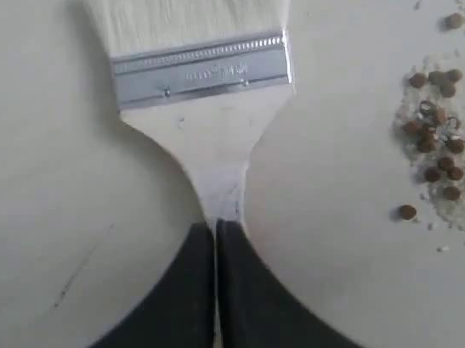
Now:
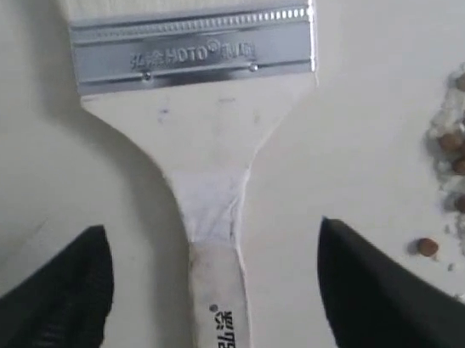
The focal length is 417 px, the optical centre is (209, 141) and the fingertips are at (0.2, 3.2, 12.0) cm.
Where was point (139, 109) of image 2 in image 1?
[162, 119]
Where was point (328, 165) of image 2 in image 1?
[315, 156]
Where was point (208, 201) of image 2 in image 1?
[218, 187]
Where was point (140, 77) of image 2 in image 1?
[163, 95]
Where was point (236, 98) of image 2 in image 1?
[235, 106]
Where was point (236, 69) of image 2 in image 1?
[233, 84]
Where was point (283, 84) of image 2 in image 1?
[269, 94]
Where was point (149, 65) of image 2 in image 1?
[168, 85]
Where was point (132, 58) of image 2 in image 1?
[156, 81]
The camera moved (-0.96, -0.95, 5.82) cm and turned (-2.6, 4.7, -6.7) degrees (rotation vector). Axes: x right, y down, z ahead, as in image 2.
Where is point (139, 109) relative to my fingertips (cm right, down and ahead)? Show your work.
Same point in image 1: (162, 119)
Lens distortion: too large to triangulate
Estimated depth ≈ 16.6 cm
Right of the camera = (x − centre x) × depth ÷ focal length = (139 − 209) × 16.6 ÷ 417 = -2.8 cm
Down from the camera = (y − centre y) × depth ÷ focal length = (109 − 141) × 16.6 ÷ 417 = -1.3 cm
From the fingertips = (right, down, depth) − fingertips = (-2.8, -1.3, 16.6) − (0.2, 3.2, 12.0) = (-3.0, -4.5, 4.6) cm
Between the fingers? no
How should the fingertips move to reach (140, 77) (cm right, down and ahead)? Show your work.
Same point in image 1: (163, 95)
Lens distortion: small
Without the rotation = (163, 95) rotated by (2.6, -4.7, 6.7) degrees = (135, 68)
Shift in y = 68 − 77 = -9 px, too small to triangulate
Estimated depth ≈ 16.3 cm
Right of the camera = (x − centre x) × depth ÷ focal length = (140 − 209) × 16.3 ÷ 417 = -2.7 cm
Down from the camera = (y − centre y) × depth ÷ focal length = (77 − 141) × 16.3 ÷ 417 = -2.5 cm
From the fingertips = (right, down, depth) − fingertips = (-2.7, -2.5, 16.3) − (0.2, 3.2, 12.0) = (-2.9, -5.7, 4.3) cm
Between the fingers? no
